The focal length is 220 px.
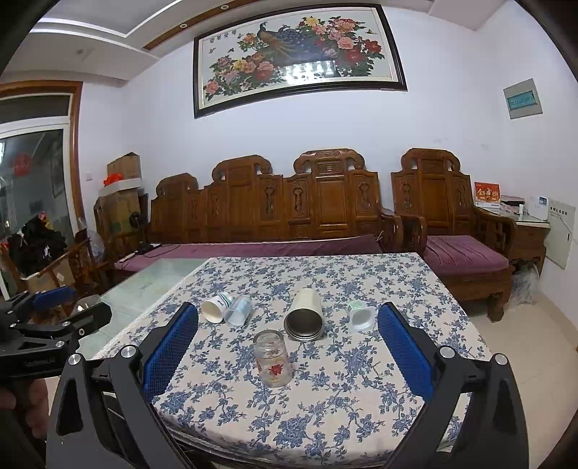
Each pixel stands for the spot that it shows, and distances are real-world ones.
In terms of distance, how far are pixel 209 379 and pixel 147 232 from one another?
6.831ft

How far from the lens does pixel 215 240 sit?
71.32 inches

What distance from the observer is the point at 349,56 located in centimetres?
124.5

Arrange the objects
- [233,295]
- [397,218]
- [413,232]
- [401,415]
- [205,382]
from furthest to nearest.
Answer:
[413,232], [397,218], [233,295], [205,382], [401,415]

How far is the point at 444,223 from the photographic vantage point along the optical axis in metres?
1.356

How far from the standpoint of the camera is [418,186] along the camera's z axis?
139.4 cm

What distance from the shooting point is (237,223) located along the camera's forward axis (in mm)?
1755

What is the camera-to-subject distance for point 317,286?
722mm

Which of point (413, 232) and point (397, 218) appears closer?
point (397, 218)

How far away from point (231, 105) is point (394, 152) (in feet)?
4.511

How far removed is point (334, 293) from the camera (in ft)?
2.189

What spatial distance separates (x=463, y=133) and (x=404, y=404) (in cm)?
193.4

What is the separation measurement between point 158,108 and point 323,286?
2.375 meters

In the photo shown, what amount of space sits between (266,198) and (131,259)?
1.236 m

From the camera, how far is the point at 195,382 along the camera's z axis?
362 millimetres

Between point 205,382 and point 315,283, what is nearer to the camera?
point 205,382

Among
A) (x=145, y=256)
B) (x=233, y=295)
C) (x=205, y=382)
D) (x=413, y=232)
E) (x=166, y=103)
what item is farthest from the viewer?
(x=166, y=103)

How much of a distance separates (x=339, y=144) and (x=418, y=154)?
24.22 inches

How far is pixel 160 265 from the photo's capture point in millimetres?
1064

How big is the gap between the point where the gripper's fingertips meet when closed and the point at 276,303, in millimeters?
537

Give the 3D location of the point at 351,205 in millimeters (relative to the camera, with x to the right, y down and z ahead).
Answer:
(457, -267, 1532)

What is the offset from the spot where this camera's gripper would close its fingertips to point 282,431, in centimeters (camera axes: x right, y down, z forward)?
(-1.0, 26.3, 12.9)

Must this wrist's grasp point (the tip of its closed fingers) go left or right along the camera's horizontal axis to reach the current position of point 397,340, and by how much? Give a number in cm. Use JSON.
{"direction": "right", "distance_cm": 5.1}

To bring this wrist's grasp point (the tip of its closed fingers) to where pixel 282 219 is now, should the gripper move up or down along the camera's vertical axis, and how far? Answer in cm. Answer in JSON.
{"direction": "up", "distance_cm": 21.6}

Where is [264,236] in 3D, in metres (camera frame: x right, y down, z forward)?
(-0.175, -0.054, 1.701)

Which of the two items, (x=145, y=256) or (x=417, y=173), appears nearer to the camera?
(x=417, y=173)

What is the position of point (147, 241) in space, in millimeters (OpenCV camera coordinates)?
(-1441, -21, 1969)
